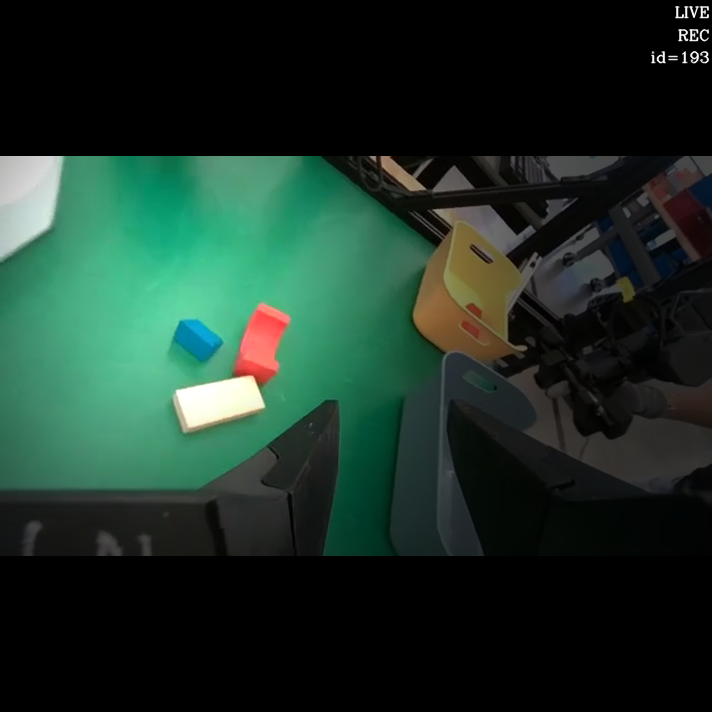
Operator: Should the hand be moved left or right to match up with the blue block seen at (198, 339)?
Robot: Going by the photo, left.
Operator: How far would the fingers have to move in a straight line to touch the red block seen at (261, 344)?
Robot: About 222 mm straight-line.
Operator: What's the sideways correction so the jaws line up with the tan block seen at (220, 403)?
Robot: 114 mm left to line up with the tan block seen at (220, 403).
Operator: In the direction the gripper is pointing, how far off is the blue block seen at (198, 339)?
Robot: 165 mm in the pointing direction.
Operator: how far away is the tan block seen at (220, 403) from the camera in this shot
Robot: It's roughly 268 mm from the lens.
